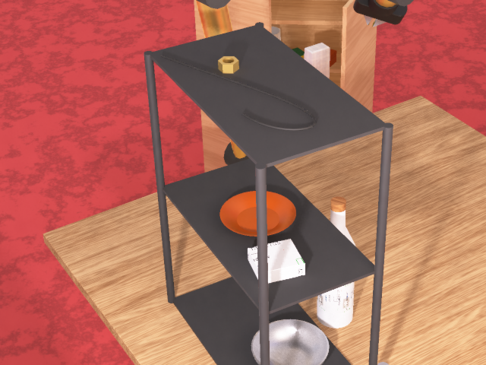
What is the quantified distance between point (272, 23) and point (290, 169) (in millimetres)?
1098

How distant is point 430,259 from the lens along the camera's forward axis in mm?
2238

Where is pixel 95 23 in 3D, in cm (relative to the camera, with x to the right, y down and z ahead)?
(-80.0, -86.2, 533.3)

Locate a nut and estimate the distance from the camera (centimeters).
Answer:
(228, 65), 172.2 centimeters

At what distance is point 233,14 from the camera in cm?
340.9

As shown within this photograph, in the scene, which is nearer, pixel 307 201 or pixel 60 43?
pixel 307 201

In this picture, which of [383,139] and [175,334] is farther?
[175,334]

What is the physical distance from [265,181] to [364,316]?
0.693 meters

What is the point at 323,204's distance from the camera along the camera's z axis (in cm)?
242.3

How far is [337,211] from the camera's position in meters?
1.918

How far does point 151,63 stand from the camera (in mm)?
1810

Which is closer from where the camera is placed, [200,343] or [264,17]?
[200,343]

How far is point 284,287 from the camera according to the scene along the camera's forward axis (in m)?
1.710

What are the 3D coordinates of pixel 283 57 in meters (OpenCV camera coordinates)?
(0.073, -0.225, 1.775)

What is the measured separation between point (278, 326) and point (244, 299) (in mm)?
142

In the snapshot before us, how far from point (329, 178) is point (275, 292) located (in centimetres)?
85.6

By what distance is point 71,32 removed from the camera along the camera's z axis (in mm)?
5250

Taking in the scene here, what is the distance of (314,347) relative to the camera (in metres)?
1.991
